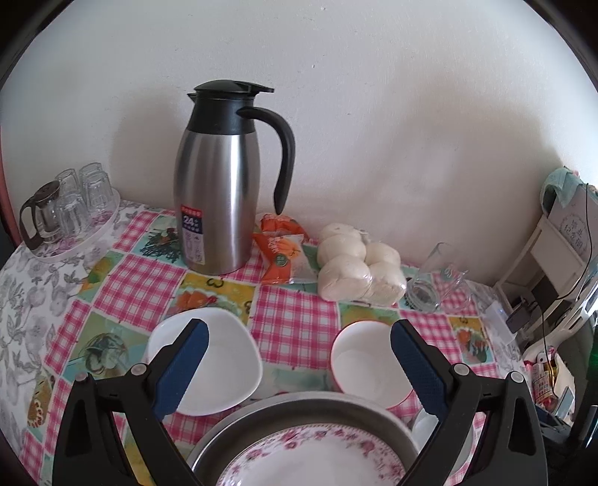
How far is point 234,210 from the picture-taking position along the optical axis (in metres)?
0.29

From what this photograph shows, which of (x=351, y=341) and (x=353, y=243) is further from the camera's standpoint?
(x=353, y=243)

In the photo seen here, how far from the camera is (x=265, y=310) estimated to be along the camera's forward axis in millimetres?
318

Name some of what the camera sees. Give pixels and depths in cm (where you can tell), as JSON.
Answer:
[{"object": "steel thermos jug", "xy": [221, 187], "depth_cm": 26.0}, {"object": "squarish white bowl", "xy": [221, 359], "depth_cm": 24.8}, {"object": "floral plate", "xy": [318, 460]}, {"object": "metal pan", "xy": [299, 408], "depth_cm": 17.9}, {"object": "round red-patterned bowl", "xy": [370, 359], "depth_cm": 28.2}, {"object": "orange packet", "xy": [280, 251], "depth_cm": 35.3}]

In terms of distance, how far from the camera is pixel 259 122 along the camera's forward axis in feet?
1.14

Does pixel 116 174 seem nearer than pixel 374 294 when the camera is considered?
No

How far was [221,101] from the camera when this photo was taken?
7.90 inches

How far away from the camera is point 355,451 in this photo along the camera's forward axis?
164mm

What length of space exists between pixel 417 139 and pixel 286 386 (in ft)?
1.49

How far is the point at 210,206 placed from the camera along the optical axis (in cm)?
26.8

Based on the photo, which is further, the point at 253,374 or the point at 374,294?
the point at 374,294

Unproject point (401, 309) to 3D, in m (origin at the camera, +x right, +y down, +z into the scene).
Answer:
(0.186, 0.094, 0.378)

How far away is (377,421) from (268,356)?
0.506ft

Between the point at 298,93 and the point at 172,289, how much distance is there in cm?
37.2

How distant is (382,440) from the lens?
16.2cm

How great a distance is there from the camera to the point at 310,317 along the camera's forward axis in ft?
1.06

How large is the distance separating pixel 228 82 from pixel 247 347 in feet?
0.96

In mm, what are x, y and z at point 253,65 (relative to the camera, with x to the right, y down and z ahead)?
(-74, -319, 279)
